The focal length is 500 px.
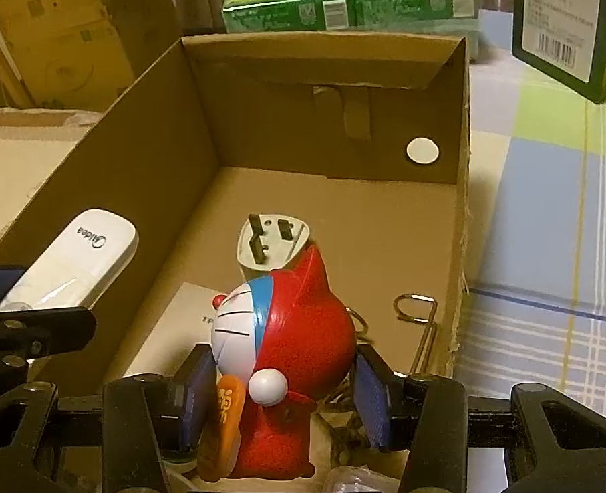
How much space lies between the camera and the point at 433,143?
358mm

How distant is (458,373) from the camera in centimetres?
28.0

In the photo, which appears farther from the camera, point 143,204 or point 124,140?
point 143,204

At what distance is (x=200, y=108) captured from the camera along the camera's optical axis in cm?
38.8

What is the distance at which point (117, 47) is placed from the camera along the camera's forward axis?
3.315 feet

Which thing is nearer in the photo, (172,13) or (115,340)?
(115,340)

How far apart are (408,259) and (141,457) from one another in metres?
0.288

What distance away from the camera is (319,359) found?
0.410 ft

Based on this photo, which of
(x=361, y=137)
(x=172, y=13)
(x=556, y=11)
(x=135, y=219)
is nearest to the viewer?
(x=135, y=219)

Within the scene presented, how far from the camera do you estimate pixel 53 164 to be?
99.0cm

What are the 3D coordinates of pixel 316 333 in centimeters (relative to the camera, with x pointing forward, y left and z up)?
(12.6, -0.3, -2.2)

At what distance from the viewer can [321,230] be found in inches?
14.49

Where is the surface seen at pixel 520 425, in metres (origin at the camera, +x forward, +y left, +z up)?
(0.078, -0.038, -0.031)

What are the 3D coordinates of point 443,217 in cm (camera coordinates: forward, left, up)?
(35.8, -10.3, 2.1)

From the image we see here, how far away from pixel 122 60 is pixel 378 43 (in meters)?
0.911

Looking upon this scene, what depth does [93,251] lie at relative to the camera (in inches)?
8.24

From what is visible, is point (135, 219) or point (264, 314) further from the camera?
point (135, 219)

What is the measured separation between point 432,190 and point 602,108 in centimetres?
22.7

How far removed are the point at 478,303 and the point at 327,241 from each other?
11.7 centimetres

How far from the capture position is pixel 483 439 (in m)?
0.087

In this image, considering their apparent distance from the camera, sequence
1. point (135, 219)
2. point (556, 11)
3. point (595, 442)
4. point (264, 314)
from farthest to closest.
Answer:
point (556, 11) → point (135, 219) → point (264, 314) → point (595, 442)

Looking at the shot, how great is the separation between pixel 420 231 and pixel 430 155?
0.196 feet

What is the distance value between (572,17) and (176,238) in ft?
1.376
